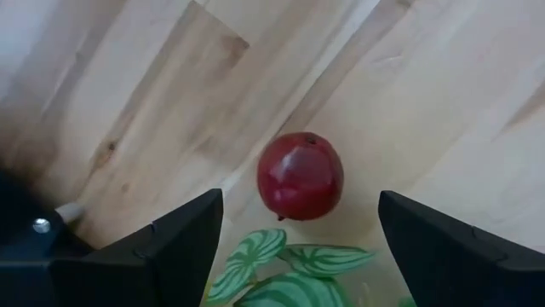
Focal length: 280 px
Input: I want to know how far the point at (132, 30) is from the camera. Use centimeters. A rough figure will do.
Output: 17
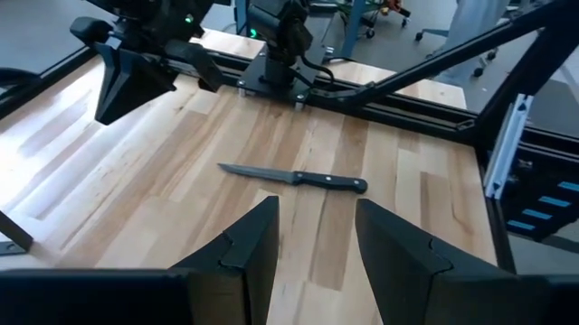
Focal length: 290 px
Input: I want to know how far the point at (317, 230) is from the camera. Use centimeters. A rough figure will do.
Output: 37
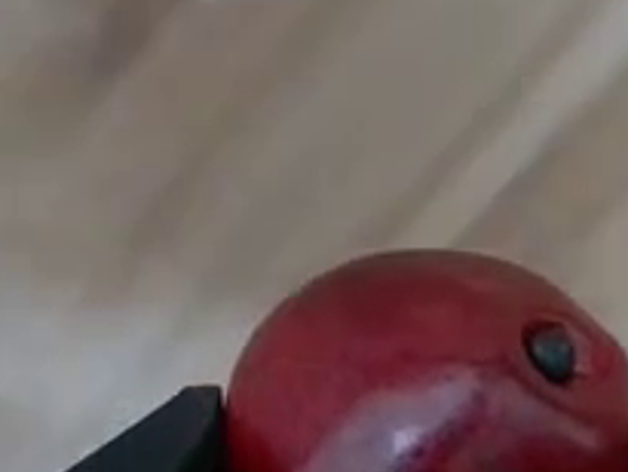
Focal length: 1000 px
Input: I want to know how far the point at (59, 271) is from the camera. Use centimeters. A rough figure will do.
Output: 13
